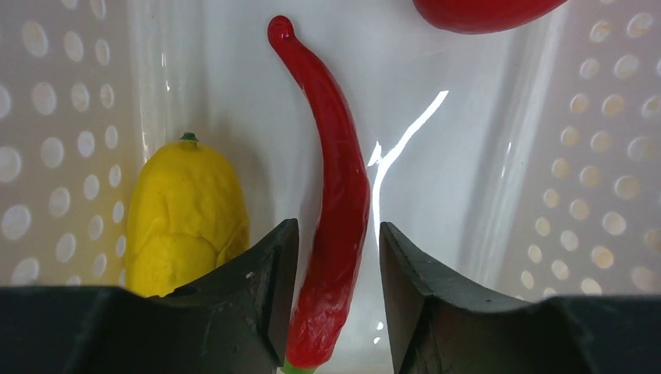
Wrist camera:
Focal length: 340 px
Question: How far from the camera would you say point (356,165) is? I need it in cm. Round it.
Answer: The camera is 14 centimetres from point (356,165).

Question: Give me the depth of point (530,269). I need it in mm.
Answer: About 170 millimetres from the camera.

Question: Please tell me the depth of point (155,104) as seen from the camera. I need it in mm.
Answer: Close to 140 millimetres.

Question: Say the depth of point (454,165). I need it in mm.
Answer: Roughly 171 millimetres.

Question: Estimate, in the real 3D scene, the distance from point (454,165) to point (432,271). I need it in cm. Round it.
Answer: Estimated: 9 centimetres.

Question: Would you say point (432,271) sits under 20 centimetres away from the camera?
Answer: yes

